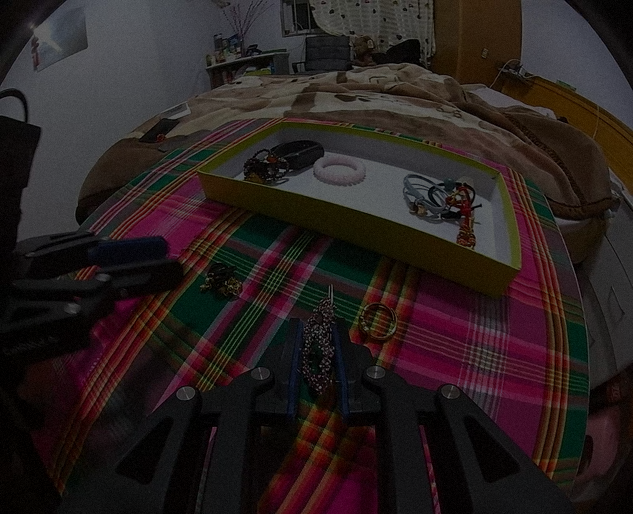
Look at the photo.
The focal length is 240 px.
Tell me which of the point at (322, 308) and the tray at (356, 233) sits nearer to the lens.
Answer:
The point at (322, 308)
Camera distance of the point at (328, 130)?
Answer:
About 10.5 inches
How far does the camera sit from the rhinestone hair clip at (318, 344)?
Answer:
About 4.7 inches
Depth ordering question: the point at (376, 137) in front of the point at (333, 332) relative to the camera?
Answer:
No
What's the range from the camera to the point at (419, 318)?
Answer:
About 5.3 inches
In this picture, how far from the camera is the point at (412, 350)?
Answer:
About 4.8 inches
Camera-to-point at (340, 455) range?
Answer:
About 3.5 inches
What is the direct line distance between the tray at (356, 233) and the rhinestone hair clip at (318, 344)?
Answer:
About 3.2 inches
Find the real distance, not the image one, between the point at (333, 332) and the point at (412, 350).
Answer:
About 1.9 inches
